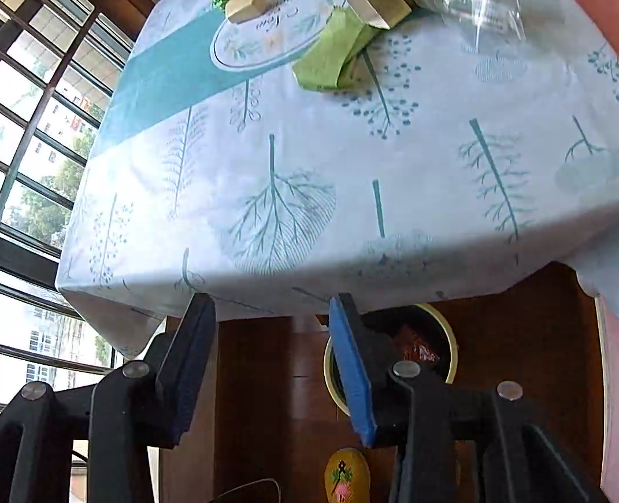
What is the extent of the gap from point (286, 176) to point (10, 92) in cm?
73.1

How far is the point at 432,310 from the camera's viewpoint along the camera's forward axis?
0.60 m

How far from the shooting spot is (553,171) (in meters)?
0.20

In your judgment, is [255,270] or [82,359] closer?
[255,270]

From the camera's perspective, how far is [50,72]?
0.61 metres

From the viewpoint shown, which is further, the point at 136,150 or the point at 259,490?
the point at 259,490

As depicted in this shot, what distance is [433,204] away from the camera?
229 millimetres

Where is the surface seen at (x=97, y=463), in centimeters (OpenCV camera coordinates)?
(-3.7, 4.1, 4.8)

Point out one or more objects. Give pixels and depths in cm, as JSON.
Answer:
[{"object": "green packet", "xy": [332, 51], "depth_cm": 27.6}, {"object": "bin", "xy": [442, 329], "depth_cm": 60.8}]

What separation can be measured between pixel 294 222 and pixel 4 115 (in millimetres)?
725

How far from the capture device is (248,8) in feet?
1.24

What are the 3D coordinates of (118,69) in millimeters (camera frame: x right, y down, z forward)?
(-556, -525, 830)

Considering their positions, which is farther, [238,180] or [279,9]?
[279,9]

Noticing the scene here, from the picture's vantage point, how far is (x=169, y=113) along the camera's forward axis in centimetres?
40.3

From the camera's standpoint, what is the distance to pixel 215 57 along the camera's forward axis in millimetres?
402

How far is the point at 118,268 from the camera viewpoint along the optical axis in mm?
349

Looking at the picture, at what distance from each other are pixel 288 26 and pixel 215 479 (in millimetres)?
1096

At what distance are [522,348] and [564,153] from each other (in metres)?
0.67
